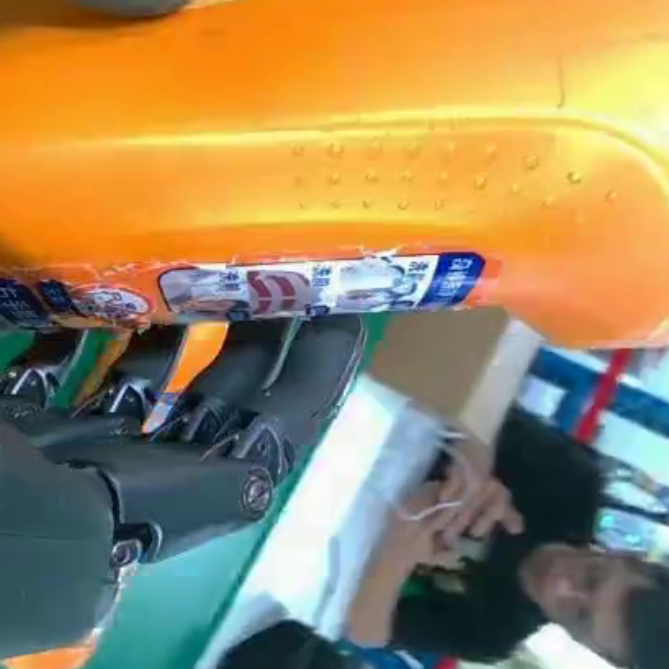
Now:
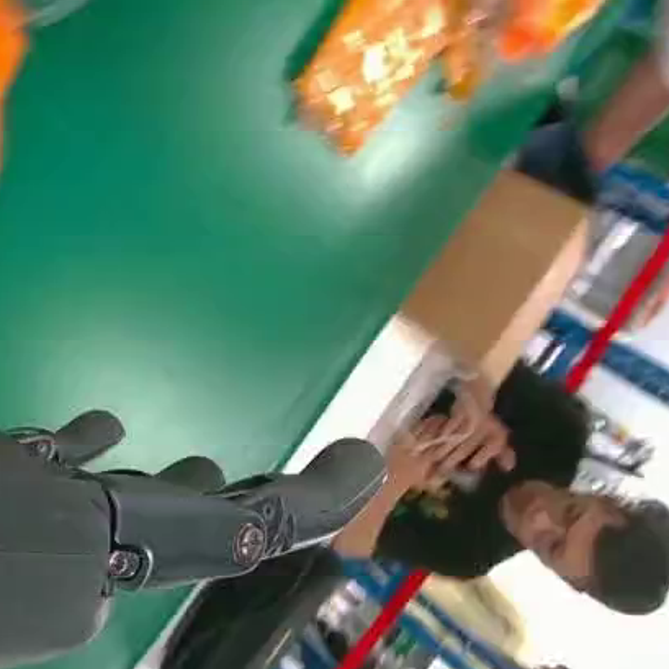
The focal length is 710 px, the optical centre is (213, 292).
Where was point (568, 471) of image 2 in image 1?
[585, 530]
